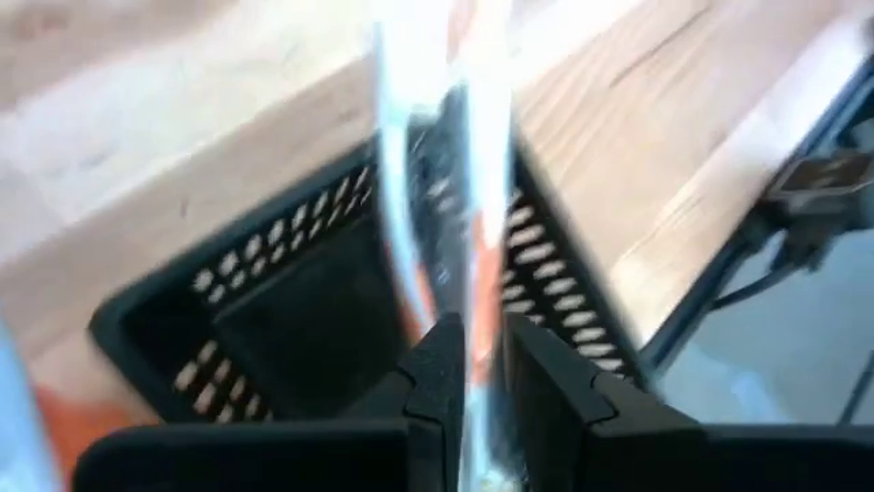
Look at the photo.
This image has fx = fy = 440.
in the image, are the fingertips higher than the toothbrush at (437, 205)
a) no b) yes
a)
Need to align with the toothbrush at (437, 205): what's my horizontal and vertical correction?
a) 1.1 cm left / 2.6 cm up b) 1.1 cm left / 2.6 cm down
a)
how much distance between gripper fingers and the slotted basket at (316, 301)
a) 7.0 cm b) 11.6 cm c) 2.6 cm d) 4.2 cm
a)
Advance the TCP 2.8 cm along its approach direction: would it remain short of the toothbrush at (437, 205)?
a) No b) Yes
a)
